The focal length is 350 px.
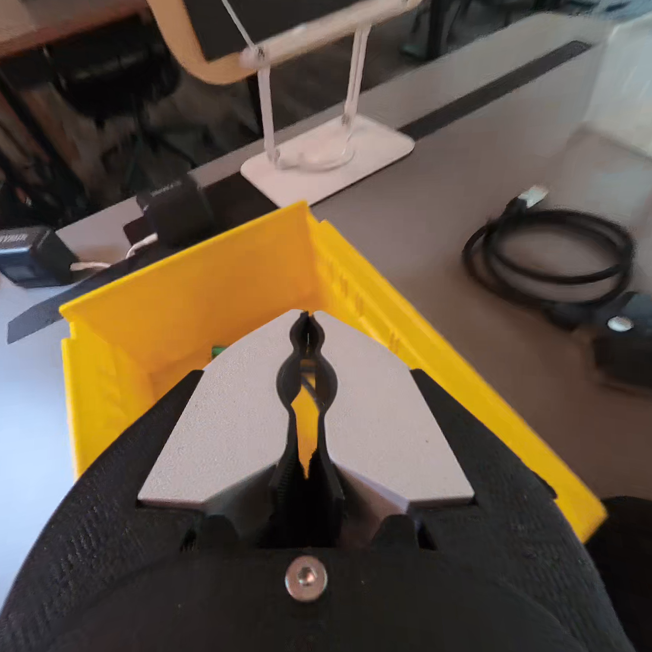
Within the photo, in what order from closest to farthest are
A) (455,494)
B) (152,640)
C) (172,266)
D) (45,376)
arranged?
(152,640) → (455,494) → (172,266) → (45,376)

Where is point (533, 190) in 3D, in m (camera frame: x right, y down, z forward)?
(0.231, -0.150, 0.412)

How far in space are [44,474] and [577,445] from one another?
427 millimetres

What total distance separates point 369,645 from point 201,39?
442 mm

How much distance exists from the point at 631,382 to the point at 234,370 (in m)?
0.306

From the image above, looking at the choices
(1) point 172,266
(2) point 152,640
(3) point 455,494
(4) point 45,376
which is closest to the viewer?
(2) point 152,640

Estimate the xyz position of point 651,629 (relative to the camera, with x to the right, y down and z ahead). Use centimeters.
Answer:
(16.9, 15.9, 18.4)

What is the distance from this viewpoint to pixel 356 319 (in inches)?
11.33

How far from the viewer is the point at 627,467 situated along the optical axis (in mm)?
249

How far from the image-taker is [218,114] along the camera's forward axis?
7.722ft

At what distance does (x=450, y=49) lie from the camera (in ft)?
8.207

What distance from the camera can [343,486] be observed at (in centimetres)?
6.8

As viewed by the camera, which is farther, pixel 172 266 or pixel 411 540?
pixel 172 266

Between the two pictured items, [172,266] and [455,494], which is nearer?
[455,494]

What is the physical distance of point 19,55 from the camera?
111.9cm

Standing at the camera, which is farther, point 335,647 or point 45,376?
point 45,376

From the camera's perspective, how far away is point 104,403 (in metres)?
0.232

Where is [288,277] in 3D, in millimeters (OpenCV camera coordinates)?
(-38, -46, 338)

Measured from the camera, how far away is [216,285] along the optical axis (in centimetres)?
30.8

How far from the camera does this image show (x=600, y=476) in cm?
24.7

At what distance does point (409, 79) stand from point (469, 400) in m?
0.672

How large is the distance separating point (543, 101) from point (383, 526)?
0.695 m

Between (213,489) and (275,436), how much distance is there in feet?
0.054
